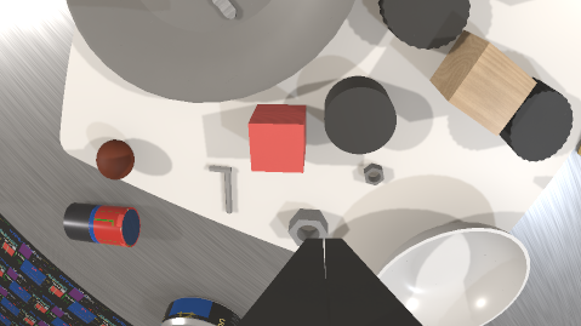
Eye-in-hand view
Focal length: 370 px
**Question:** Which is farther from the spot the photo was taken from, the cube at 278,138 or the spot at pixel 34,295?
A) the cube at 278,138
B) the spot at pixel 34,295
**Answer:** B)

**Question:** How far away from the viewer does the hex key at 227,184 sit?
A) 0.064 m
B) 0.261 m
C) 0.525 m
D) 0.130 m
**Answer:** B)

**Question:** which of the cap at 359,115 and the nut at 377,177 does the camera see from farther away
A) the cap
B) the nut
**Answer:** B)

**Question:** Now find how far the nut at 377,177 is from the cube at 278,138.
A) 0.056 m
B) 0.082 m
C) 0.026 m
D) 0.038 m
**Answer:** B)

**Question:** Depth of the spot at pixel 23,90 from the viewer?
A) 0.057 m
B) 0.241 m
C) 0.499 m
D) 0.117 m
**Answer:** B)

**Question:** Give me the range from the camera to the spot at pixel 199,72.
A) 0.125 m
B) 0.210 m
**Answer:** B)

